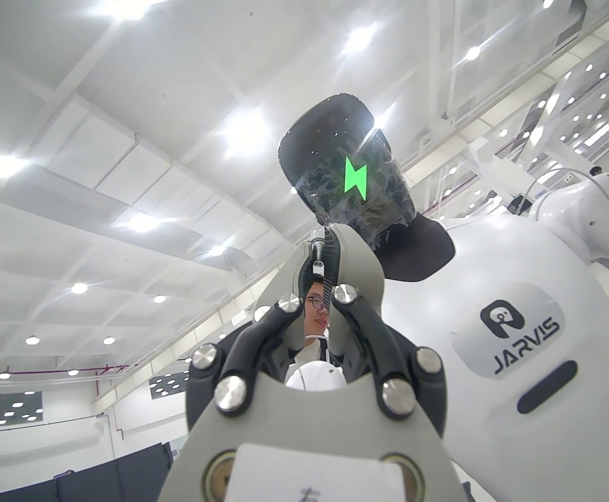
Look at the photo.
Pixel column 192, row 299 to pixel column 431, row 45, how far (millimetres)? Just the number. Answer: 5854
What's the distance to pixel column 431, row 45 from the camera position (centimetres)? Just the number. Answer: 288.2
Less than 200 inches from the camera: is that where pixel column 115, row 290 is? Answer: yes
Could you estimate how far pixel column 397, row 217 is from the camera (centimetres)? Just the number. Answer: 33.5
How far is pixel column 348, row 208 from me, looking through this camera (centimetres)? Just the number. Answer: 33.0
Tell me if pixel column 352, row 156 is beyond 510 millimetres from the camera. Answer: no
